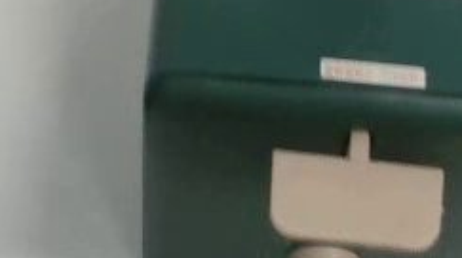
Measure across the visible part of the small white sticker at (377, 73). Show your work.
Real size ≈ 3.0 cm
Edges: (320, 68), (424, 78)
Size in pixels = √((424 − 320)² + (78 − 68)²) = 104 px
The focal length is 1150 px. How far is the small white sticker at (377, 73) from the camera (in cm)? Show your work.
Distance from the camera = focal length × real size / size in pixels = 1150 × 3.0 / 104 = 33.2 cm
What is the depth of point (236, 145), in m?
0.34
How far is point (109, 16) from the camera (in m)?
0.52
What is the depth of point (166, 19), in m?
0.33
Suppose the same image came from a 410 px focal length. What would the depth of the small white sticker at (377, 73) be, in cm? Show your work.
Distance from the camera = focal length × real size / size in pixels = 410 × 3.0 / 104 = 11.8 cm
